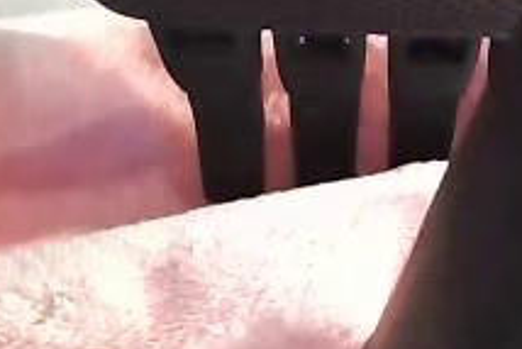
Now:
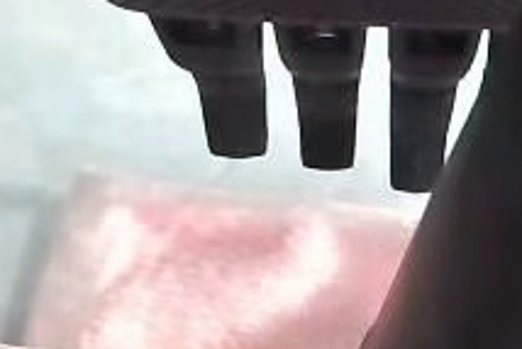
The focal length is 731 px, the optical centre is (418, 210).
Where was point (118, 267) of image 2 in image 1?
moved
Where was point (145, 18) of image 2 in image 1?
moved
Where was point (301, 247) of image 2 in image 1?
moved
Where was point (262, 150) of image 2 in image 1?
moved
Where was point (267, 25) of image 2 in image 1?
on the gripper
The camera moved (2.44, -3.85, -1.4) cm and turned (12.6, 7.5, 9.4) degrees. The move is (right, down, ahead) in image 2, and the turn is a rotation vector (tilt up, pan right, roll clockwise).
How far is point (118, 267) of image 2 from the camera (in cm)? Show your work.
Same point in image 1: it moved, so can't triangulate
Estimated depth ≈ 5.3 cm
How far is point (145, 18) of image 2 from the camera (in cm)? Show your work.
Same point in image 1: it moved, so can't triangulate
Estimated depth ≈ 5.4 cm
